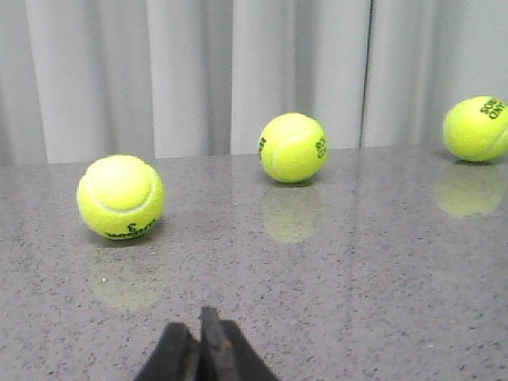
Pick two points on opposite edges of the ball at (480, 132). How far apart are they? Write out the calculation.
Actual size ≈ 6.4 cm
Edges: (480, 96), (480, 160)
Size in pixels = 160 − 96 = 64 px
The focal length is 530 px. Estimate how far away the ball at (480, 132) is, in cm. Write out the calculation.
Depth = focal length × actual size ÷ size in pixels = 530 × 6.4 ÷ 64 = 53.0 cm
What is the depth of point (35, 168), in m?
0.662
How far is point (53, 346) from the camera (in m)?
0.298
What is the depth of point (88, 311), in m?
0.331
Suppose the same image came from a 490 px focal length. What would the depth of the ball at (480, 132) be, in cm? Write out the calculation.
Depth = focal length × actual size ÷ size in pixels = 490 × 6.4 ÷ 64 = 49.0 cm
